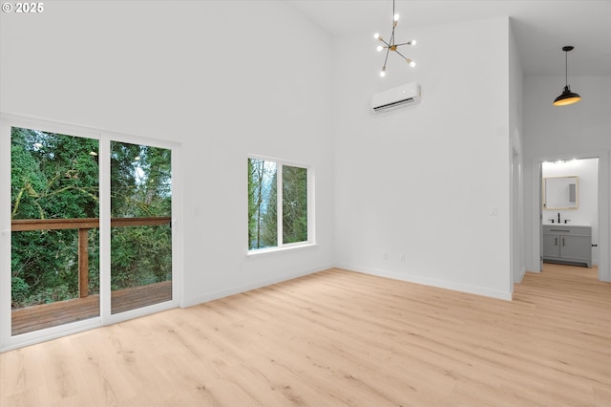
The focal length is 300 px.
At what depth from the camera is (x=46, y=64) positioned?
8.40 feet

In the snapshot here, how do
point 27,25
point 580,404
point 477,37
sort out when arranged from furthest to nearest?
point 477,37
point 27,25
point 580,404

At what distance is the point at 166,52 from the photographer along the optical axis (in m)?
3.34

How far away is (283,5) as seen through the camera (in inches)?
184

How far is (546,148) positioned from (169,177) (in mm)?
6096

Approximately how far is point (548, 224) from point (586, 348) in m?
4.78

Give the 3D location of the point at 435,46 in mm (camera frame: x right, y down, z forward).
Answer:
(1901, -2291, 4336)

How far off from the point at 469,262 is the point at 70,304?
4614 mm

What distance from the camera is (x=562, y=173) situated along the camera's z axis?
6336 millimetres

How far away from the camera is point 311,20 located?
16.9 feet

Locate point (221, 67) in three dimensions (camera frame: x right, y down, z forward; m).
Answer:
(-1.08, -1.77, 3.86)

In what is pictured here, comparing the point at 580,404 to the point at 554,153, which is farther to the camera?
the point at 554,153

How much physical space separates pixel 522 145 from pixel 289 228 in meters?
4.39

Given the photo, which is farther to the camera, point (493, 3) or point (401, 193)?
point (401, 193)

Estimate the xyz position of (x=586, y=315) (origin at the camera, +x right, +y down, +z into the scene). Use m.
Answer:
(3.03, 1.21, 3.20)

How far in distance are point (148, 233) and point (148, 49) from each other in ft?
6.54

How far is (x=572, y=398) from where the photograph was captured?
1813mm

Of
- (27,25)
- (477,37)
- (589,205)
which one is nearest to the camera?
(27,25)

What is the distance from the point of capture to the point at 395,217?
4781 millimetres

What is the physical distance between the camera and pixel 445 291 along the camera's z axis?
161 inches

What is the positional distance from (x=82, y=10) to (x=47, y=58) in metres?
0.59

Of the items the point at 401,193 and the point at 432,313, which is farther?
the point at 401,193

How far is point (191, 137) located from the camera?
3.53 metres
